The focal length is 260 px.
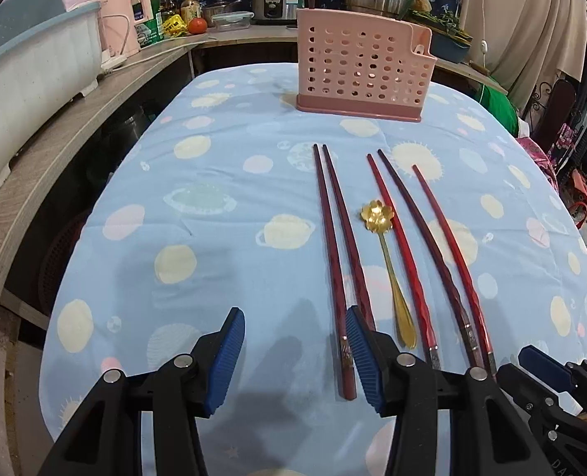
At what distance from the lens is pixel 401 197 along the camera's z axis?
22.1 cm

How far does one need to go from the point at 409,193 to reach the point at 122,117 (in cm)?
61.9

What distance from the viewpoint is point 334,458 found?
10.4cm

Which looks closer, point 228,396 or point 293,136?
point 228,396

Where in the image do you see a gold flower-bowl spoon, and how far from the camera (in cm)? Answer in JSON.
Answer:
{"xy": [386, 249], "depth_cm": 18.7}

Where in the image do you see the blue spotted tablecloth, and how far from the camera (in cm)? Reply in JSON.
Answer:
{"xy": [218, 233], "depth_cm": 19.4}

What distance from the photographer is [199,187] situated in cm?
22.5

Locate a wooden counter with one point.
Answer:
(44, 150)

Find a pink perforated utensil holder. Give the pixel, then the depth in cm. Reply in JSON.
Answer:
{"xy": [360, 74], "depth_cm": 26.4}

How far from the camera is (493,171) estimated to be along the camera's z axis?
0.257 meters

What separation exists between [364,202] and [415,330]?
117 millimetres

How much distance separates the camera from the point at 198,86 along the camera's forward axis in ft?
1.311

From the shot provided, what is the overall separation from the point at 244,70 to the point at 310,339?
520 millimetres

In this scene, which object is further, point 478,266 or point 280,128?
point 280,128

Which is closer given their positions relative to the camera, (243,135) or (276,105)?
(243,135)

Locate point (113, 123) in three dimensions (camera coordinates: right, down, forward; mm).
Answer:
(-428, -276, 447)

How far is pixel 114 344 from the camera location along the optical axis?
0.138 meters

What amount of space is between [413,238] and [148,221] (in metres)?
0.229

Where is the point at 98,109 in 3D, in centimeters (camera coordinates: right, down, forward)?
(-25.9, -17.3, 23.0)

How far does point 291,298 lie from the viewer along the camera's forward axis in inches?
6.47

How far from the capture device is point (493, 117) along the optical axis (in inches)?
15.84
